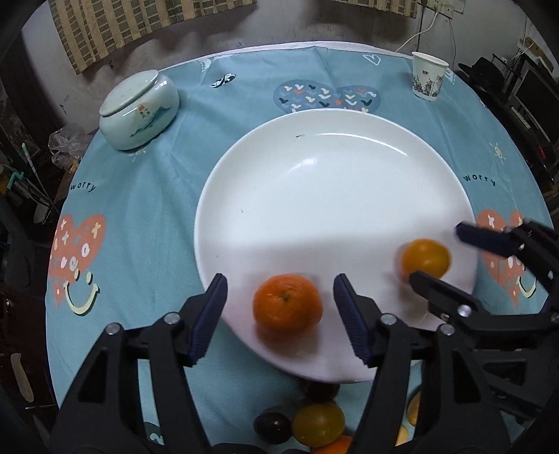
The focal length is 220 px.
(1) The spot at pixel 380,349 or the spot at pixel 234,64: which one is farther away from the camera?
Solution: spot at pixel 234,64
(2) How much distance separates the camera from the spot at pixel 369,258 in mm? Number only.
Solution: 168
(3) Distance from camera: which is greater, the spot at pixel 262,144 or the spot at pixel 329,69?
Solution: spot at pixel 329,69
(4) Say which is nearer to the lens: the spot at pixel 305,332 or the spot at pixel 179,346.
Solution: spot at pixel 179,346
